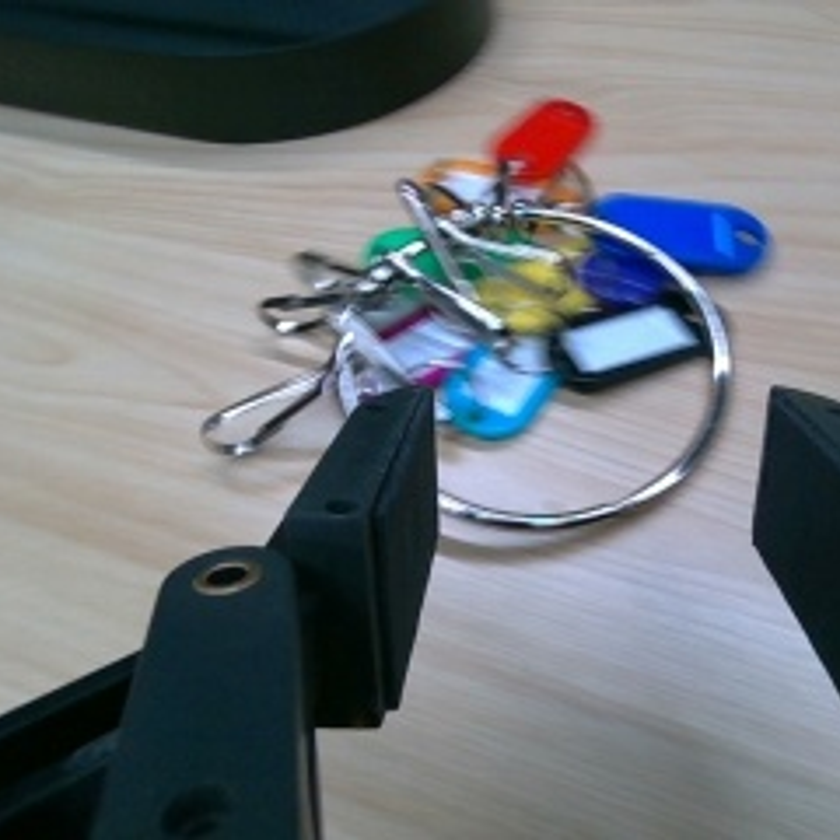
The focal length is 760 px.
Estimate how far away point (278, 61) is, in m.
0.230
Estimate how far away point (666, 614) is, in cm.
14.4
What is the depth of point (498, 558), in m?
0.154
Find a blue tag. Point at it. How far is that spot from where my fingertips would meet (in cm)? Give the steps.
Where the fingertips would meet: at (597, 464), depth ≈ 11.2 cm
Blue tag: at (705, 236), depth ≈ 19.9 cm
Ahead = object depth - fingertip depth = 19.9 - 11.2 = 8.7 cm
Right of the fingertips ≈ 3.5 cm
Down from the fingertips ≈ -5.5 cm
Straight-line distance = √(ahead² + right² + down²) = √(8.7² + 3.5² + (-5.5)²) = 10.9 cm
